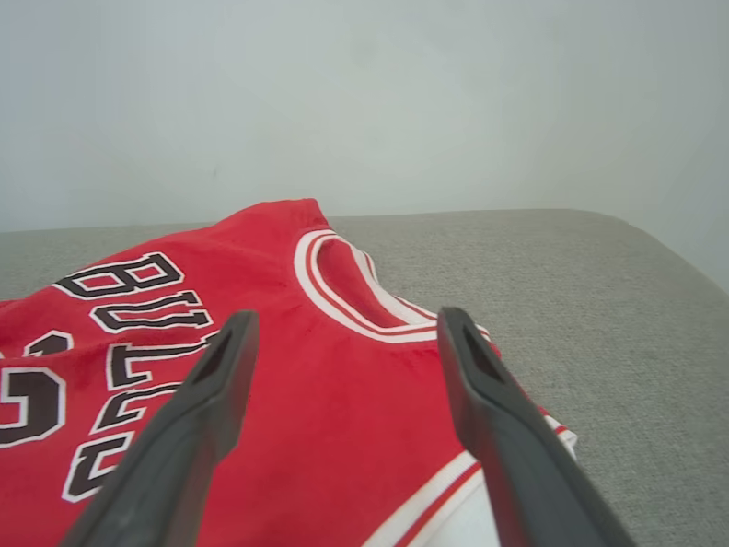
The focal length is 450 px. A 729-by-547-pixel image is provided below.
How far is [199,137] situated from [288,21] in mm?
158

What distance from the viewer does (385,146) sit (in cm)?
54.1

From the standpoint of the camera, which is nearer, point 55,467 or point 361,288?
point 55,467

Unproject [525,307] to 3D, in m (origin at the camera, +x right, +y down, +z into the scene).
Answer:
(0.106, 0.022, 0.296)

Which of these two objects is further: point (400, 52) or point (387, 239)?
point (400, 52)

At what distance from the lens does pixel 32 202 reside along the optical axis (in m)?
0.56

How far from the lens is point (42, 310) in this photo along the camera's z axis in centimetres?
23.4

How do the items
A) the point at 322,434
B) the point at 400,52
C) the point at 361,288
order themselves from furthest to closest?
1. the point at 400,52
2. the point at 361,288
3. the point at 322,434

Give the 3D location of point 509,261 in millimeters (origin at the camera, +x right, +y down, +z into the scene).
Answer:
(114, -9, 354)

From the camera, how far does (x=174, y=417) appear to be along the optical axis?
77mm

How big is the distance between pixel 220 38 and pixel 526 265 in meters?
0.39

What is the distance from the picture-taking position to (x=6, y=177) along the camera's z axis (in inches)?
21.37

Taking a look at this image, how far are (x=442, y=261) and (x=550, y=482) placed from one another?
0.948ft

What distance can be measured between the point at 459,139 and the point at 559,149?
120mm

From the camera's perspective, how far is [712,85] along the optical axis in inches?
20.14

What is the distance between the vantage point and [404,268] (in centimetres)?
33.8

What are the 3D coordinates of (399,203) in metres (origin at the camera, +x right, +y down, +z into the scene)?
(0.045, -0.086, 0.572)

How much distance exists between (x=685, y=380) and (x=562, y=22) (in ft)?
1.33

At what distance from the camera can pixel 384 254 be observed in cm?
35.8

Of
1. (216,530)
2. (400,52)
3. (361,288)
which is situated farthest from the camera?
(400,52)

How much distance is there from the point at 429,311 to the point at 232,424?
0.642 ft

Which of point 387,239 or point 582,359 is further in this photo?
point 387,239

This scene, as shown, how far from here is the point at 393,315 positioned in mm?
261
